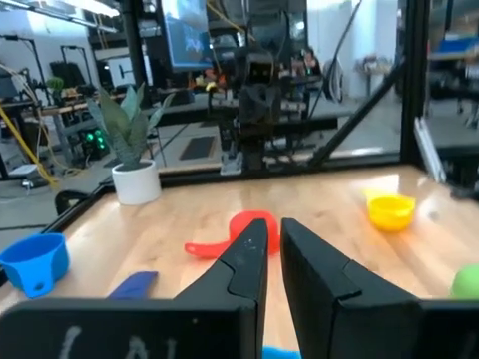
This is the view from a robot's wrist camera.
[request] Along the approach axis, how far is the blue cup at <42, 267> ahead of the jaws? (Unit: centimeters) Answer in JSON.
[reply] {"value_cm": 24.6}
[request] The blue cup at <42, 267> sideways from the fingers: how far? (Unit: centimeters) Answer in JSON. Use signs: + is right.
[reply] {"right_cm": -26.4}
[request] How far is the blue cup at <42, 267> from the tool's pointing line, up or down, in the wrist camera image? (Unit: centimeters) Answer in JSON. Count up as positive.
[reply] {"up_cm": -18.3}
